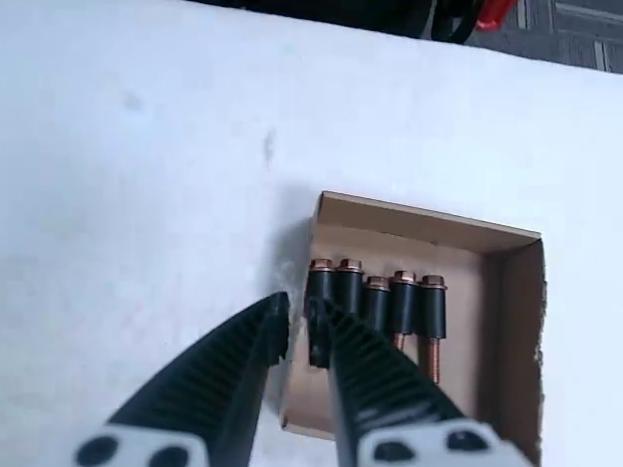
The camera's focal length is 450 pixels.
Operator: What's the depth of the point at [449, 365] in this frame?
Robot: 31.1 cm.
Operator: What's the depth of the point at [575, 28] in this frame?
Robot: 121.6 cm.
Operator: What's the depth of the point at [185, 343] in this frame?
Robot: 30.4 cm.
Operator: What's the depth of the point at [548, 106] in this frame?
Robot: 37.1 cm.
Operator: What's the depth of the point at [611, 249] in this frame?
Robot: 34.5 cm.
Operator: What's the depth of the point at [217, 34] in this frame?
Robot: 36.0 cm.
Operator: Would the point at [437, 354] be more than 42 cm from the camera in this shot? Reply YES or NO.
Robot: NO.
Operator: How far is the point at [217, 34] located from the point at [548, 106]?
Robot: 27.6 cm.
